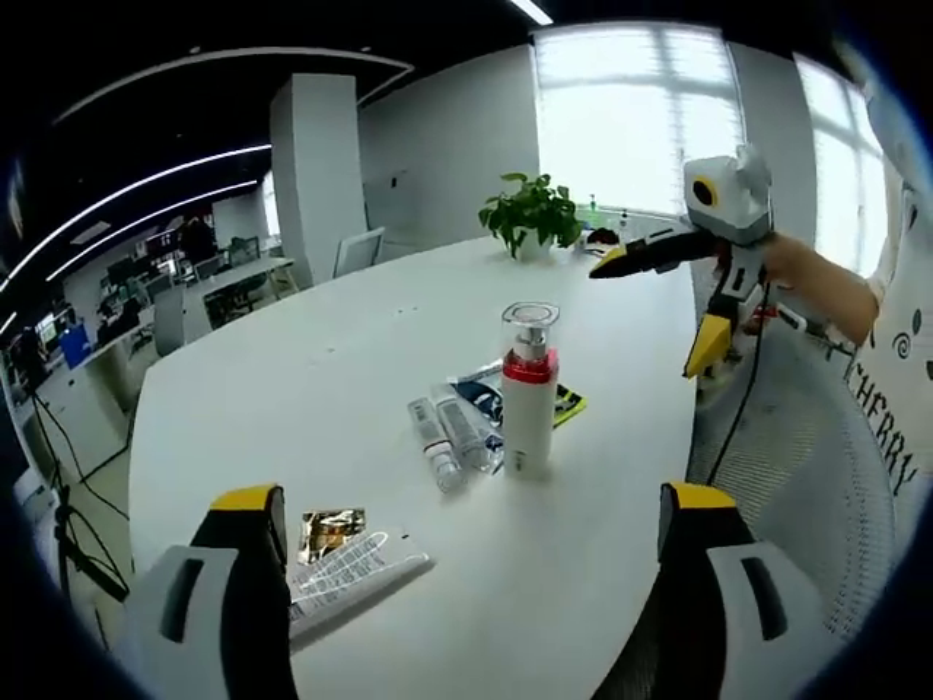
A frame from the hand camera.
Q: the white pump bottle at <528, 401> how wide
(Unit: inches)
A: Roughly 1.6 inches
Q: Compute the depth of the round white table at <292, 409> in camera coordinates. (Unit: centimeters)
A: Roughly 39.1 centimeters
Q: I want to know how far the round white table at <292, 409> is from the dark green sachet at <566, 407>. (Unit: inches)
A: Roughly 15.0 inches
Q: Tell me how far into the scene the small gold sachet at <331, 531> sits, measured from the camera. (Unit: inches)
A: Roughly 8.8 inches
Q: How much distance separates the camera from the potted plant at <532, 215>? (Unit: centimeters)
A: Roughly 96.1 centimeters
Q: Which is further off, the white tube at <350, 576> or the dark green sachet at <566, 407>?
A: The dark green sachet
